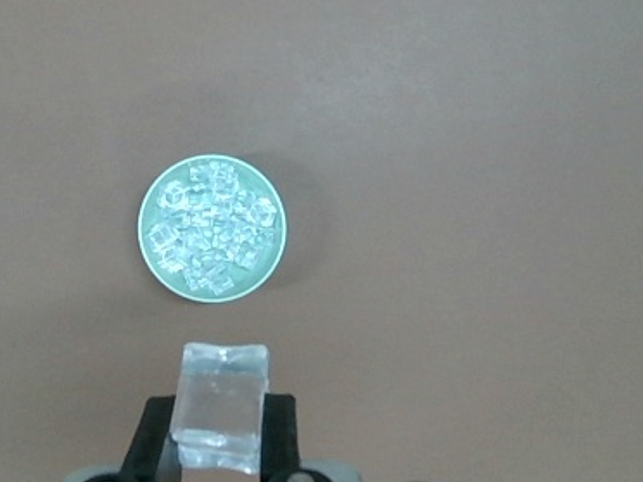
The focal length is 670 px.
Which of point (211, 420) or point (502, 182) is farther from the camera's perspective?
point (502, 182)

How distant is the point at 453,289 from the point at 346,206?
0.133 metres

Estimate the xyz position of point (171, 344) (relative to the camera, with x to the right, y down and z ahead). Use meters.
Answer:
(-0.149, 0.102, 0.662)

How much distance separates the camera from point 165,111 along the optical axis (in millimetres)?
637

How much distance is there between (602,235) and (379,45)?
0.940ft

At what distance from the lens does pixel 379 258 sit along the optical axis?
66.7cm

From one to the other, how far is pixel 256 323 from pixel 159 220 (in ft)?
0.468

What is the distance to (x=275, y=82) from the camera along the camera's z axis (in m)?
0.641

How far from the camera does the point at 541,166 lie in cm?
66.7

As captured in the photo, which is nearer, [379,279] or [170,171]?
[170,171]

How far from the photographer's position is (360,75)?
0.646 m

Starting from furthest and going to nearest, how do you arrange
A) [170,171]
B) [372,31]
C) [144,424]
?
[372,31]
[170,171]
[144,424]

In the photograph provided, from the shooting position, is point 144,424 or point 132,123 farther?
point 132,123

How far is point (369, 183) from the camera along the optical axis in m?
0.658

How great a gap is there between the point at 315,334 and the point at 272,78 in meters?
0.254

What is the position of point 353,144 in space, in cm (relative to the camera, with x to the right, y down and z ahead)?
(3.0, -9.5, 65.3)

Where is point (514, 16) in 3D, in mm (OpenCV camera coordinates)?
(186, -218, 650)

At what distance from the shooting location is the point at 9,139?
629 millimetres

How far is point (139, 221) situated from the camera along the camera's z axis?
599 mm

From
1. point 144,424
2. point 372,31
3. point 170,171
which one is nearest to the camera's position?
point 144,424

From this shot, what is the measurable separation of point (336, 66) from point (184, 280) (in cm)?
25.2

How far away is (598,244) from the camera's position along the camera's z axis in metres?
0.680

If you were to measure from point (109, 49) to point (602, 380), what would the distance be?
58.5 cm
